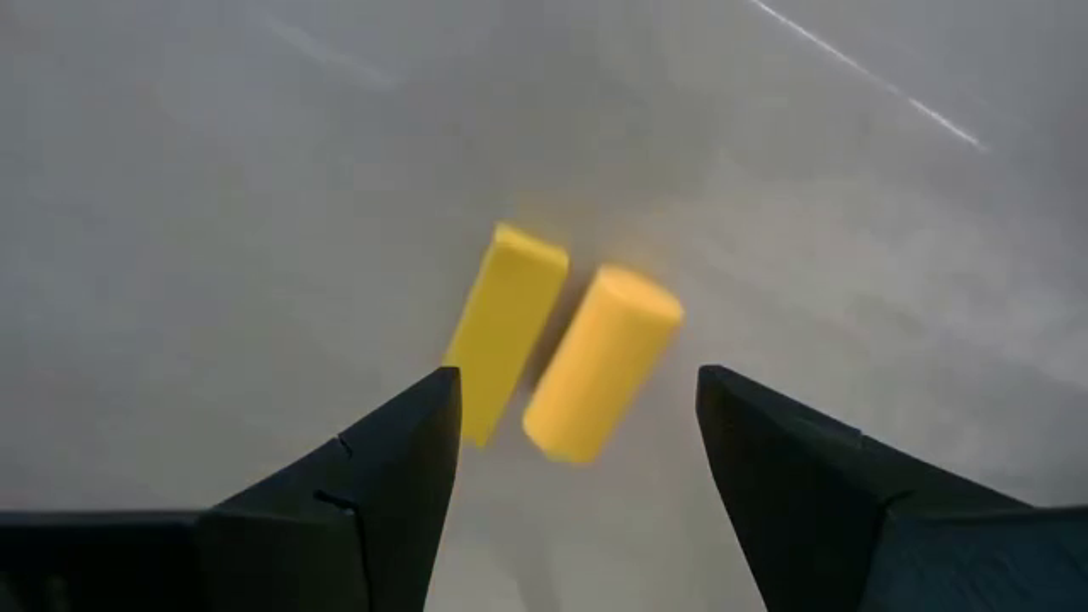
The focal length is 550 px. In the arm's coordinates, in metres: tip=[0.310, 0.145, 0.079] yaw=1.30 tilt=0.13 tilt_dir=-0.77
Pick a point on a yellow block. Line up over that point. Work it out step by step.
Yellow block: at (629, 317)
Going straight down, the gripper lands at: (588, 240)
Gap right in the image ≈ 0.012 m
Gap up in the image ≈ -0.014 m
Image right, in the arm's axes = (cos(yaw), sin(yaw)) = (cos(1.30), sin(1.30)) = (0.267, 0.964)
Image up, in the arm's axes = (-sin(yaw), cos(yaw)) = (-0.964, 0.267)
Move = gap right × image right + gap up × image up = 0.012 × (0.267, 0.964) + (-0.014) × (-0.964, 0.267) = (0.017, 0.008) m
Goal = tip + move = (0.310, 0.145) + (0.017, 0.008) = (0.327, 0.153) m
Distance to move = √(0.017² + 0.008²) = 0.019 m
Lined up before the move (within 0.02 m)? 0.019 < 0.02, so yes
